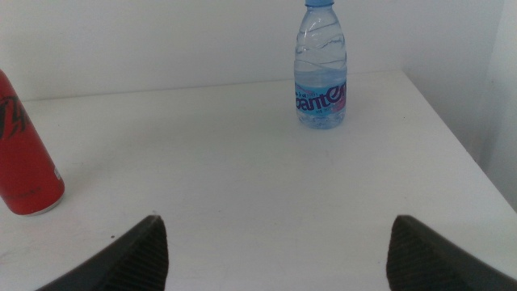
In this wrist-cam shot, is the slim red soda can at 24,158 on the left or the right side of the fingers?
For the slim red soda can at 24,158, it's left.

